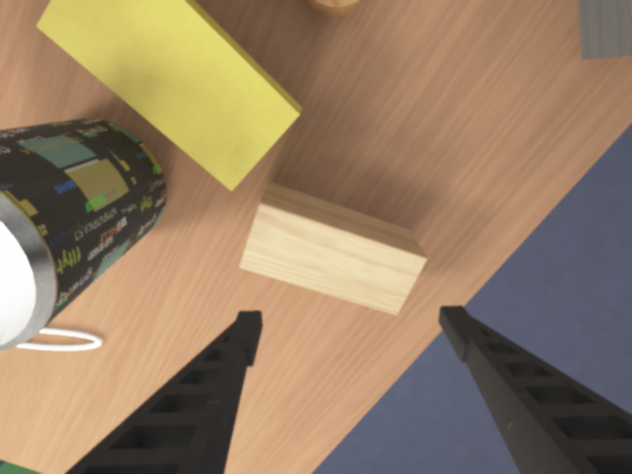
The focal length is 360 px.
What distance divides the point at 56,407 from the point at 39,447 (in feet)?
0.176

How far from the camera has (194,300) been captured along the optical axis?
0.813 feet

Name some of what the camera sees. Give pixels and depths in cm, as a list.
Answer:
- can [68,214]: 12.8 cm
- block [332,250]: 18.8 cm

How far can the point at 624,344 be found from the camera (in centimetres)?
118.6

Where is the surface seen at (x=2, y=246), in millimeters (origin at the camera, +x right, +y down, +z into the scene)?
(-97, 3, 111)

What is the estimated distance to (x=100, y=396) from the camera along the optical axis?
0.921ft

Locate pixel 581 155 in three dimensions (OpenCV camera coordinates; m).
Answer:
(0.158, -0.048, 0.213)

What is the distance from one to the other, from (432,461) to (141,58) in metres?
1.656

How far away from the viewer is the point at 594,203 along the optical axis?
0.993m

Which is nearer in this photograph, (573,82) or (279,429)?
(573,82)

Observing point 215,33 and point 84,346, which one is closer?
point 215,33

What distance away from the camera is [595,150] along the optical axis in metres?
0.212

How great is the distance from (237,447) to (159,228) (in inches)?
8.03

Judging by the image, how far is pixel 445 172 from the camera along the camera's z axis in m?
0.216

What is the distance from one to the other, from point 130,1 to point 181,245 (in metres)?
0.135

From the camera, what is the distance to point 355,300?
0.200 meters

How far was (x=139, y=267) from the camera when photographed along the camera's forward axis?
0.237 m

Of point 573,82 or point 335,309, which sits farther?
point 335,309
